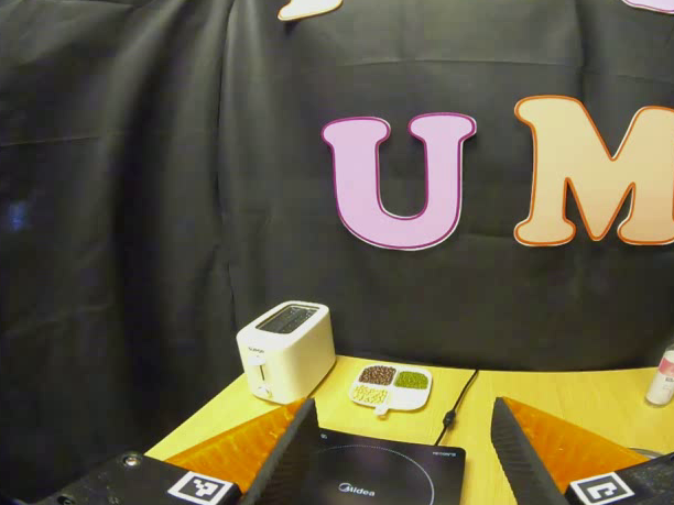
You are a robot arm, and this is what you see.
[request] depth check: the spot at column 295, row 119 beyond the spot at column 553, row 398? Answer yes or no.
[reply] Yes.
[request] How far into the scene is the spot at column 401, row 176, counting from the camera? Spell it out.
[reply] Sixty-five centimetres.
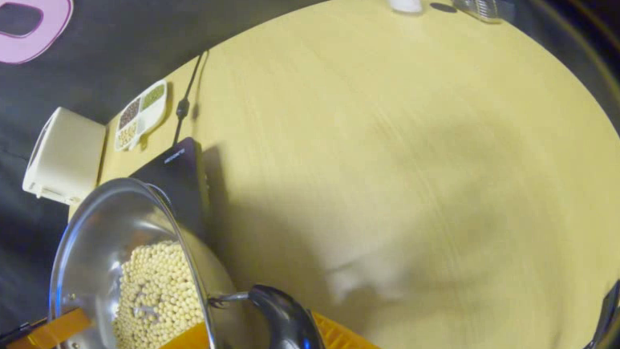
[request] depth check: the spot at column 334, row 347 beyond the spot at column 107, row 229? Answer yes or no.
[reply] No.
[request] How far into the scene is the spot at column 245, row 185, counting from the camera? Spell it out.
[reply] Twenty-one centimetres.
